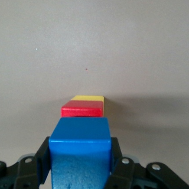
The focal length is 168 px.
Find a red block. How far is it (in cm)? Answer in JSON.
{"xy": [83, 109], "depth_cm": 19.3}
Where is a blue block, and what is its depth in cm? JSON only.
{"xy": [79, 148], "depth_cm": 13.3}
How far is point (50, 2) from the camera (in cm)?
28.7
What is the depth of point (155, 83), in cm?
28.4
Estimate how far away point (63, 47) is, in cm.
29.2
